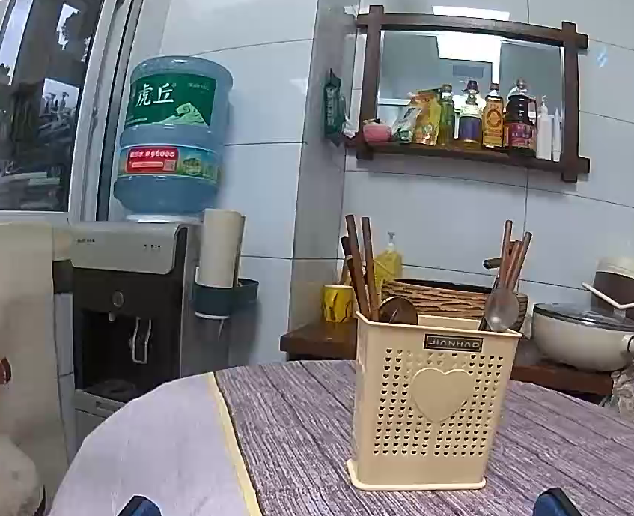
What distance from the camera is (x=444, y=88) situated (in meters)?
1.35

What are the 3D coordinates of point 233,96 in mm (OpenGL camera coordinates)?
(-226, 448, -1196)

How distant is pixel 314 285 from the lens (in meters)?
1.30

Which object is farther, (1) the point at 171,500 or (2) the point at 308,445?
(2) the point at 308,445

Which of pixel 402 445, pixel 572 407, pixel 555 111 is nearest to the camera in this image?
pixel 402 445

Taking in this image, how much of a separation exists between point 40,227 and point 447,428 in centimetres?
98.1

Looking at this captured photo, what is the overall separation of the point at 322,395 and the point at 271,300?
1.791 feet

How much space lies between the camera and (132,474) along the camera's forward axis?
362 mm

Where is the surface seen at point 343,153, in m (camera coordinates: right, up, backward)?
(0.084, 0.345, -1.487)

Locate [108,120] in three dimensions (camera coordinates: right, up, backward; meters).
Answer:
(-0.564, 0.402, -1.140)

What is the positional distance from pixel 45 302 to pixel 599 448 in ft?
3.70

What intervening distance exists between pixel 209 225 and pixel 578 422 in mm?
792

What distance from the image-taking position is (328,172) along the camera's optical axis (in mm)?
1358

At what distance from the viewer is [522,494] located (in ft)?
1.19

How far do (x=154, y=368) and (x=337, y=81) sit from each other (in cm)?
93.5

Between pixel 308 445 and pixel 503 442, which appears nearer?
pixel 308 445

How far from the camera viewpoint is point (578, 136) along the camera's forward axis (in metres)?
1.26

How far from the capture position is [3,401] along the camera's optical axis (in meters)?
0.81

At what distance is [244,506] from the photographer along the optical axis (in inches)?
12.94

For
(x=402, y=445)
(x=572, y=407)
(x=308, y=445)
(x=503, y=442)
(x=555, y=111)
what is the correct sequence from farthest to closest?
(x=555, y=111), (x=572, y=407), (x=503, y=442), (x=308, y=445), (x=402, y=445)

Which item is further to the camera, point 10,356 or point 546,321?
point 546,321

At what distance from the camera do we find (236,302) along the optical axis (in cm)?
100.3

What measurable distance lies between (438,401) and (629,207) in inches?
50.91
